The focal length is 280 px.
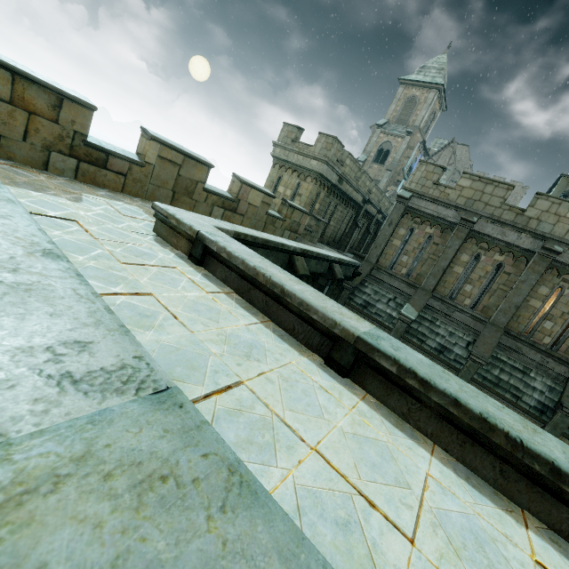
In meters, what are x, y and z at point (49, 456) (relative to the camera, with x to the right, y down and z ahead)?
(-0.75, 0.55, 0.90)

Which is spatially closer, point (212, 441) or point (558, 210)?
point (212, 441)

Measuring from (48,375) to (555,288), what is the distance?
1620cm

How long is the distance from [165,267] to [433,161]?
240 ft

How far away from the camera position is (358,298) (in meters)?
15.1

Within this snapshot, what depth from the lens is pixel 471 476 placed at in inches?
110

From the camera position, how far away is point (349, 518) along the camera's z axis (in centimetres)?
181

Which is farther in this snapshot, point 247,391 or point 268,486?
point 247,391

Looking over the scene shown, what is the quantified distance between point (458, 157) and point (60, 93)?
80538 mm

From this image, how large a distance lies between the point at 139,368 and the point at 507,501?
3.48m

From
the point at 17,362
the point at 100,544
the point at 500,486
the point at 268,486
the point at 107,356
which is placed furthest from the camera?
the point at 500,486

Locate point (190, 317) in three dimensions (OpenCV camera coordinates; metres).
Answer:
(-1.08, 0.38, 3.28)

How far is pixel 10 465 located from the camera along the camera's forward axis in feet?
2.76

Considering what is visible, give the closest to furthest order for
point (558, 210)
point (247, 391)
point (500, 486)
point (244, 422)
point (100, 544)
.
point (100, 544)
point (244, 422)
point (247, 391)
point (500, 486)
point (558, 210)

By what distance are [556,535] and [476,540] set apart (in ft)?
3.68

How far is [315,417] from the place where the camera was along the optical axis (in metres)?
2.60

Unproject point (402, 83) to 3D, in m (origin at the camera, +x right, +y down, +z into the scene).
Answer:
(15.11, -25.84, 36.50)

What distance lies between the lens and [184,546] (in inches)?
33.2

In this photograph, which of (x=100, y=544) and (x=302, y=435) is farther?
(x=302, y=435)

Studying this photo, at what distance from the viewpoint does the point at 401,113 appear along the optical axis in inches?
1446

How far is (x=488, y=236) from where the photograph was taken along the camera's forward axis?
42.4ft

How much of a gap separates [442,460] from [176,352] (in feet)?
9.21

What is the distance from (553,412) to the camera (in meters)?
10.9
